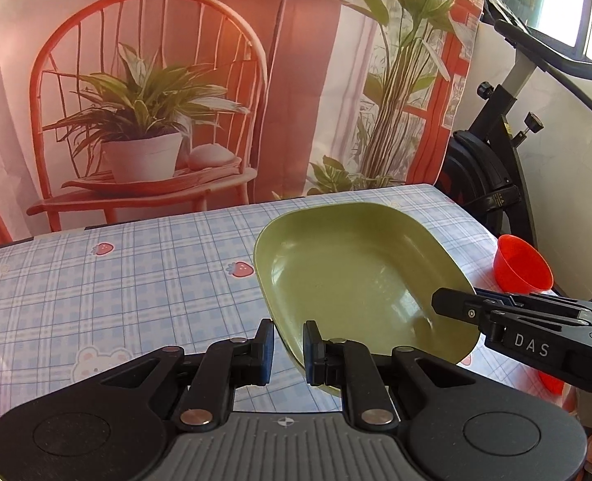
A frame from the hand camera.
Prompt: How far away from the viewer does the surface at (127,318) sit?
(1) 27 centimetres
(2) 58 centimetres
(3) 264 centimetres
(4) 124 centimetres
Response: 1

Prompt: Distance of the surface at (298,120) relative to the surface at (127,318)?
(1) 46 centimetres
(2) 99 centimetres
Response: 1

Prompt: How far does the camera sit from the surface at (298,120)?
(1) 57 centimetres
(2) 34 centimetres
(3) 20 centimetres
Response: 1

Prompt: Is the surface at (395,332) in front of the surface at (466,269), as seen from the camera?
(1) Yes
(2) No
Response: 1

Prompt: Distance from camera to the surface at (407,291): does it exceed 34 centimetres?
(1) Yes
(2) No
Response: 2

